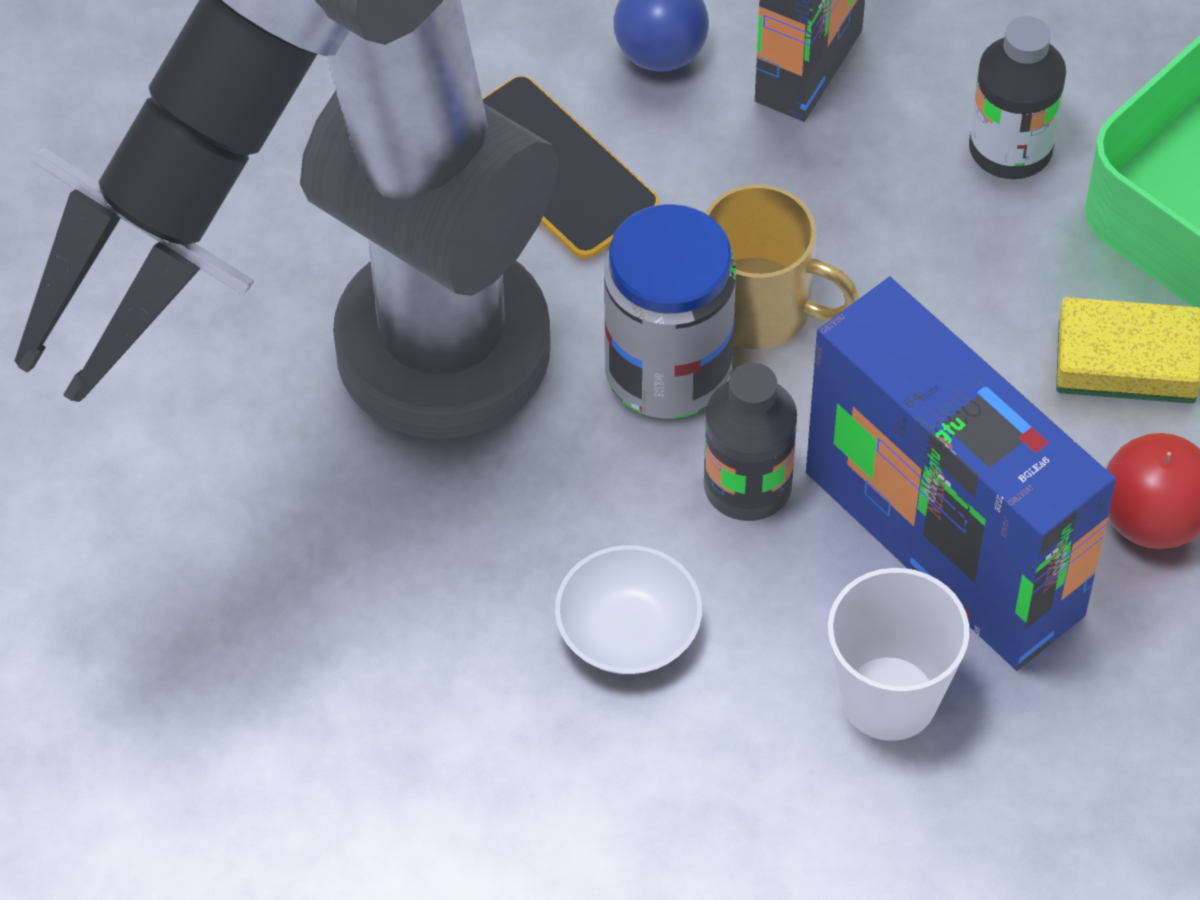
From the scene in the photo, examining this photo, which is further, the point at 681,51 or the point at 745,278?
the point at 681,51

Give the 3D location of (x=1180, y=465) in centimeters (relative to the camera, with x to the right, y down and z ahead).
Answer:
(36.5, 1.0, 220.7)

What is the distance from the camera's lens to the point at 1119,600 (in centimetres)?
223.3

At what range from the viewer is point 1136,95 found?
7.732 feet

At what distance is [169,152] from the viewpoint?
1.840 m

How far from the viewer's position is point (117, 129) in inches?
96.10

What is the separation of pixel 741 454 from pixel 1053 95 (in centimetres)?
35.2

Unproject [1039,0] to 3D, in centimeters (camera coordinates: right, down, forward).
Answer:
(31.2, -32.0, 249.7)

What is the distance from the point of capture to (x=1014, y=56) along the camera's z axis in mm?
2326

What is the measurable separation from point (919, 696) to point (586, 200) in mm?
470

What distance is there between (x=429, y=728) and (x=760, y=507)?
0.848 ft

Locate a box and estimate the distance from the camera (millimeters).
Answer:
(956, 471), 2107 millimeters

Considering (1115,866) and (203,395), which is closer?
(1115,866)

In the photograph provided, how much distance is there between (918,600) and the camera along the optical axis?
2.159 m

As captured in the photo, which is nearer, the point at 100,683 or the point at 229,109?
the point at 229,109

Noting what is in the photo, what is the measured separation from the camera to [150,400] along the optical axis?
2320mm

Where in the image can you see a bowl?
(628,609)

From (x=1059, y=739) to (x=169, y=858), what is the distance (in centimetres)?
55.3

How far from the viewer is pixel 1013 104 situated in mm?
2344
